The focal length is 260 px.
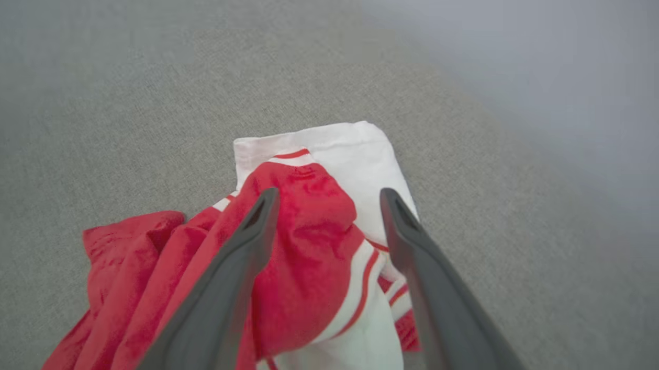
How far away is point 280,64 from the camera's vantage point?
23.7 centimetres

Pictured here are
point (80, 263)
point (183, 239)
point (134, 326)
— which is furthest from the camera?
point (80, 263)

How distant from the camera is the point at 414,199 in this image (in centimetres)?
19.3

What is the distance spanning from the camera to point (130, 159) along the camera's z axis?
0.19m

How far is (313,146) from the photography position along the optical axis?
189 mm

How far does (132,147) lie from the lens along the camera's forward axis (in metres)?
0.20

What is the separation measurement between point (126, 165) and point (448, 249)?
246mm

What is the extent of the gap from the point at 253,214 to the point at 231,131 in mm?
136

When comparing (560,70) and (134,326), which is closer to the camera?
(134,326)

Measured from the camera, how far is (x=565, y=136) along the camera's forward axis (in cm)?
34.6

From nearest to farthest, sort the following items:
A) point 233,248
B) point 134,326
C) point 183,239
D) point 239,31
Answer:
point 233,248 < point 134,326 < point 183,239 < point 239,31

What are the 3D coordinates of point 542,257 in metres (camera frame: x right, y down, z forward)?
(0.157, 0.054, 0.186)

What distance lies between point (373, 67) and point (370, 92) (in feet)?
0.12

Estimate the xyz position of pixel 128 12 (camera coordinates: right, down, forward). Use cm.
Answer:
(-21.4, -18.4, 25.5)

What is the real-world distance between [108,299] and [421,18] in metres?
0.48

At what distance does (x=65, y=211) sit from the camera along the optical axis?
0.18m

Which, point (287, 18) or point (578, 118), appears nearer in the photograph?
point (287, 18)

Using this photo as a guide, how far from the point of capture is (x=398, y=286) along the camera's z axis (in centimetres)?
14.4

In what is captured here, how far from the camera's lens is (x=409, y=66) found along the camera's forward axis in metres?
0.26

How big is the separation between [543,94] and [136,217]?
1.568 feet

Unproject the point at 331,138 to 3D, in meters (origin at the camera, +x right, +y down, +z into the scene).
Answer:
(0.001, -0.036, 0.193)

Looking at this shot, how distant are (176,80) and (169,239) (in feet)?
0.50

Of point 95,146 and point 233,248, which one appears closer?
point 233,248
